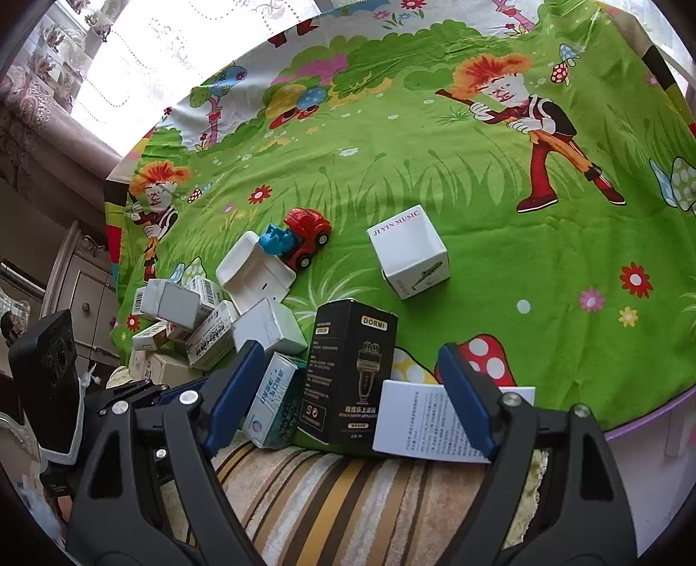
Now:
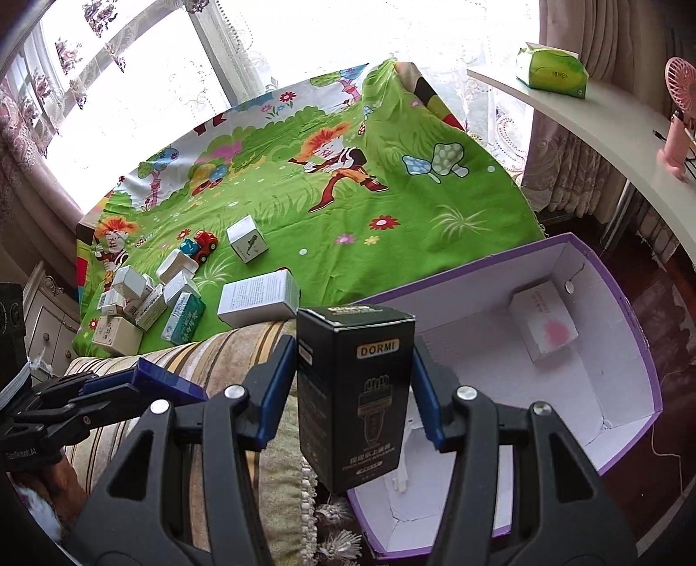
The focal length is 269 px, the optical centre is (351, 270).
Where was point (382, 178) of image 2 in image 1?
[613, 178]
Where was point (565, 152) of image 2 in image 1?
out of view
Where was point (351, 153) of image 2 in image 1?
[546, 107]
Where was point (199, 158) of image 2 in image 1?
[278, 77]
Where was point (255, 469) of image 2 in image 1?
out of view
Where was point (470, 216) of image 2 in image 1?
out of view
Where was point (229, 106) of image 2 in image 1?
[319, 10]
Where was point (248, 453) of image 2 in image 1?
out of view
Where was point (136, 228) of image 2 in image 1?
[188, 175]
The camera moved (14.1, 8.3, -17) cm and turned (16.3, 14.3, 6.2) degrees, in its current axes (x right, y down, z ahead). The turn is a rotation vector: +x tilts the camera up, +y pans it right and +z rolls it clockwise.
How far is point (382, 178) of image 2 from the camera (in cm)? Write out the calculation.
Match in image 1: (613, 178)
Lens distortion: too large to triangulate
Depth ~ 39.1 cm
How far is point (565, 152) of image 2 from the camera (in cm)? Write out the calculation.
Match in image 1: out of view, so can't triangulate
Depth ~ 64.9 cm
